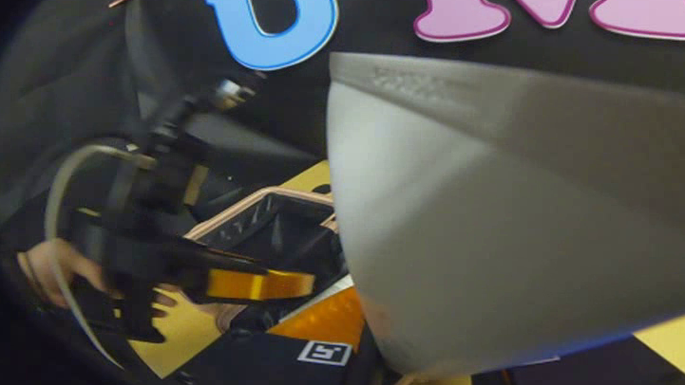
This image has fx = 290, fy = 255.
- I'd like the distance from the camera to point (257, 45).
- Close to 0.466 meters.
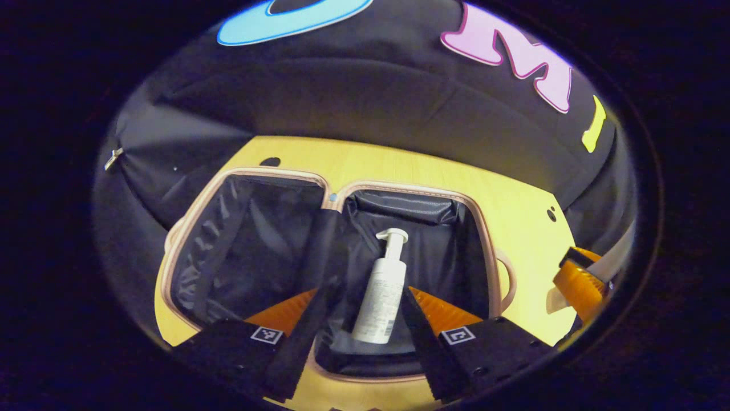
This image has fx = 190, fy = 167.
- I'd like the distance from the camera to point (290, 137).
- Close to 0.462 meters.
